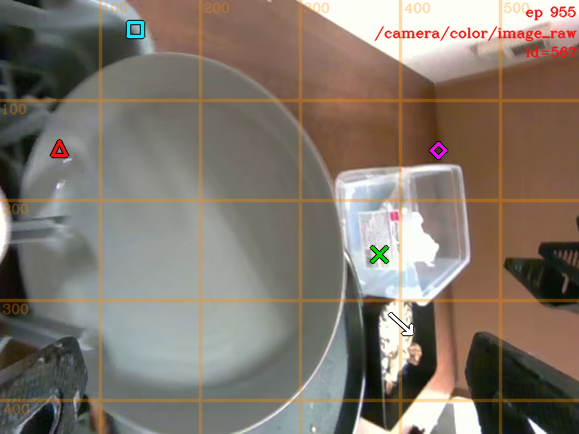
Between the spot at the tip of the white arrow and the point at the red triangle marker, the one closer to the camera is the point at the red triangle marker.
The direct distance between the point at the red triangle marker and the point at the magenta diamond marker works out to 96.6 centimeters.
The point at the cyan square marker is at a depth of 20.1 centimeters.
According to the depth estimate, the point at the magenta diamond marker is 100.5 centimeters from the camera.
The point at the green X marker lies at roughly 54.5 centimeters from the camera.
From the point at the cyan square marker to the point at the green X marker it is 42.8 centimeters.
